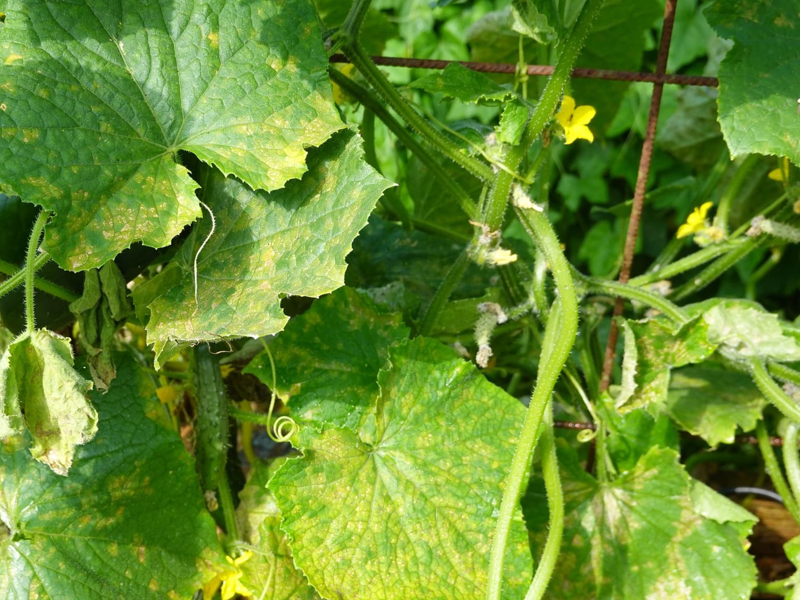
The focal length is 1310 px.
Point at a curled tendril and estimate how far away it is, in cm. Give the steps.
Pixel: (283, 421)
Edges: (265, 340), (283, 441)
Apparent size = √((283 − 265)² + (441 − 340)²) = 103 px
Actual size ≈ 6.0 cm
Distance from the camera = focal length × actual size / apparent size = 1310 × 6.0 / 103 = 76.3 cm
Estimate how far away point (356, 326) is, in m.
0.710
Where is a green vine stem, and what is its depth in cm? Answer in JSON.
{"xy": [539, 400], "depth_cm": 65.3}
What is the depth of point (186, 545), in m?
0.704
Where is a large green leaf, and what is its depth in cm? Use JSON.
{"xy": [407, 489], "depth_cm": 66.8}
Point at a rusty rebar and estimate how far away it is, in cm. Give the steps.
Pixel: (541, 71)
Edges: (330, 56), (716, 80)
Apparent size = √((716 − 330)² + (80 − 56)²) = 387 px
Actual size ≈ 21.7 cm
Distance from the camera = focal length × actual size / apparent size = 1310 × 21.7 / 387 = 73.5 cm
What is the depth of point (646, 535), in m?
0.736
